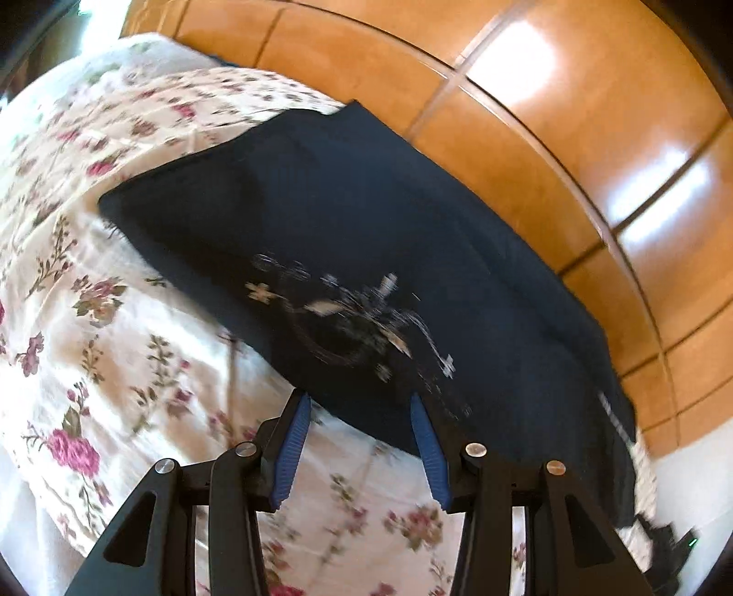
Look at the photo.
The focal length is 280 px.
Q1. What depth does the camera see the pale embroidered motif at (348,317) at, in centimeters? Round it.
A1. 15 centimeters

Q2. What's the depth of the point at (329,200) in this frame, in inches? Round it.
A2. 7 inches

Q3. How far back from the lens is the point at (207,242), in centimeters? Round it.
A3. 12 centimeters

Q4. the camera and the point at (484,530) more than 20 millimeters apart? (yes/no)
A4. Yes

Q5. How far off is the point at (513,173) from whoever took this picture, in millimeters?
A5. 378 millimeters

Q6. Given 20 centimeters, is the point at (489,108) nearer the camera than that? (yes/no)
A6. No

